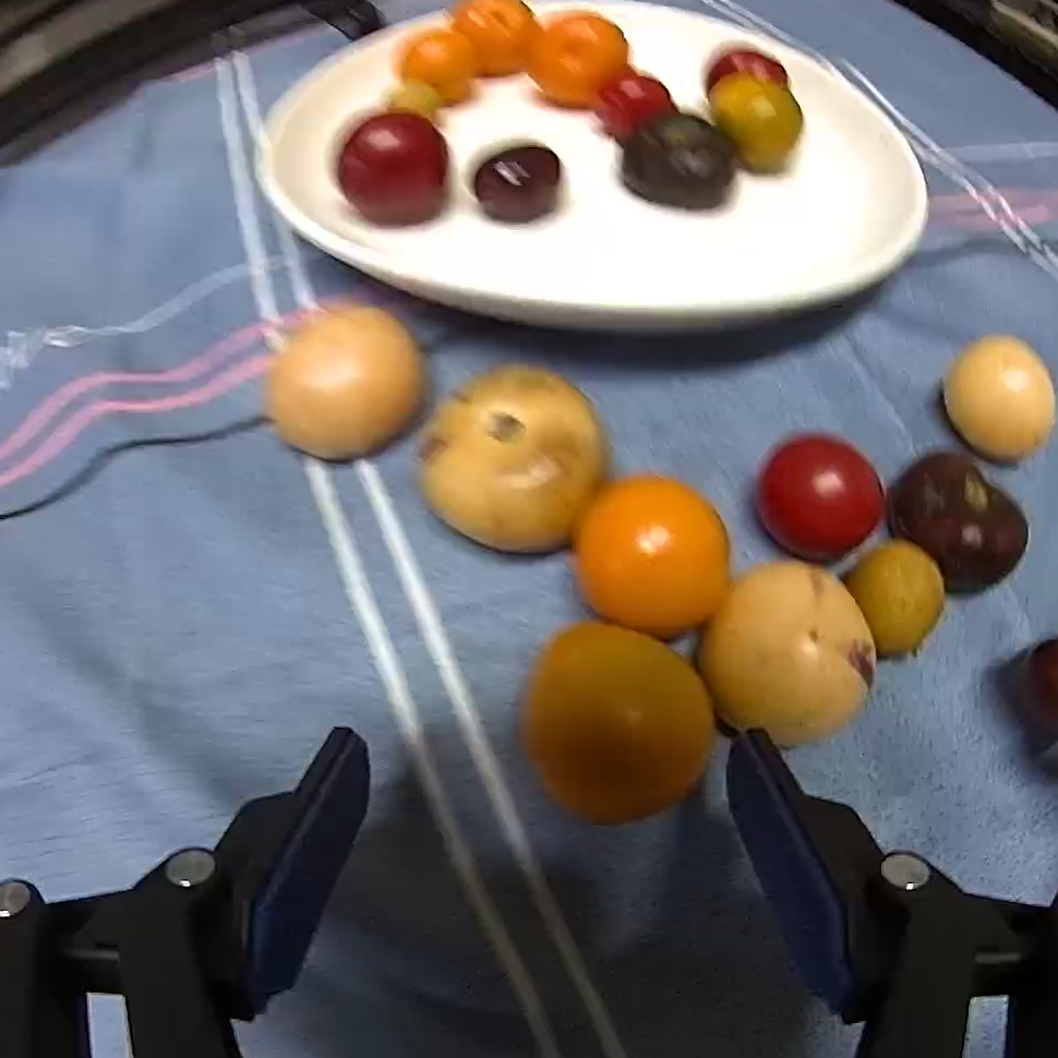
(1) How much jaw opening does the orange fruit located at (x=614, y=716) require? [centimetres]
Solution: About 3.7 centimetres.
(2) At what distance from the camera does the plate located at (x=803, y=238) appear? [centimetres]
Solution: About 21.0 centimetres.
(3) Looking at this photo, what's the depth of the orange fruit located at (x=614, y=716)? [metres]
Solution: About 0.120 metres.
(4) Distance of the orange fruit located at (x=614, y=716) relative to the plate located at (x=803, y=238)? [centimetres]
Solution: About 18.9 centimetres.
